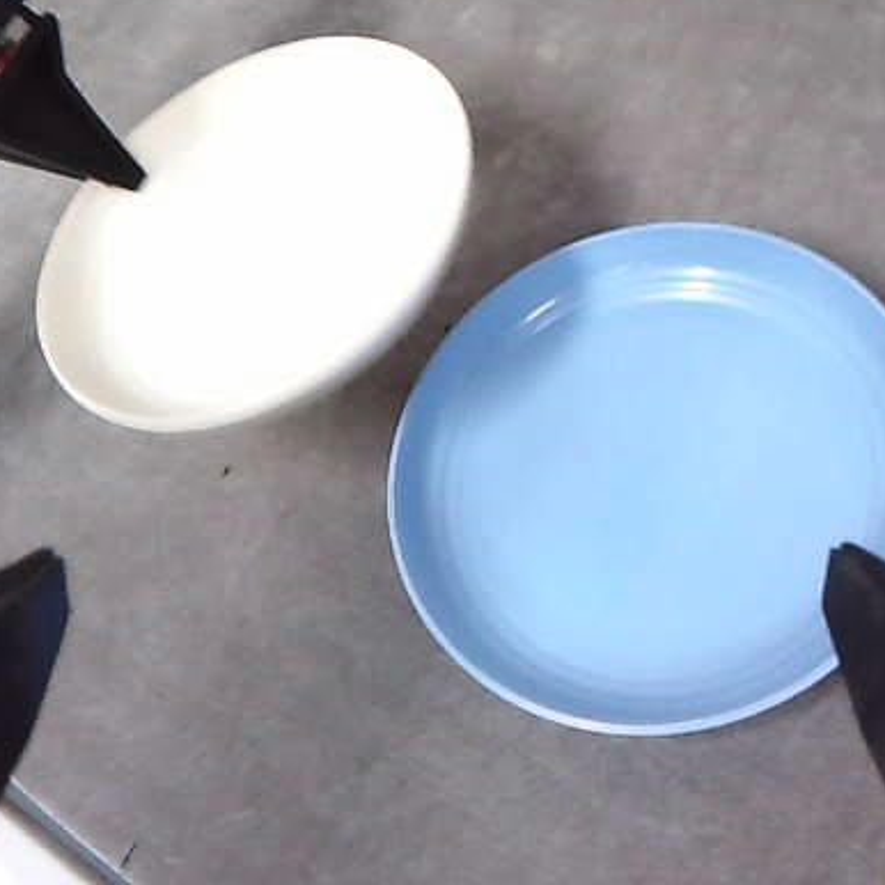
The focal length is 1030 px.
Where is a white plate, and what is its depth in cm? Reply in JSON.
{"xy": [280, 244], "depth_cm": 44.0}
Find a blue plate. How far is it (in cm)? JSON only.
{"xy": [643, 443], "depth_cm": 39.4}
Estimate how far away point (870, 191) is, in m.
0.424
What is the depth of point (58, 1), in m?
0.771
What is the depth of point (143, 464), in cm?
49.6
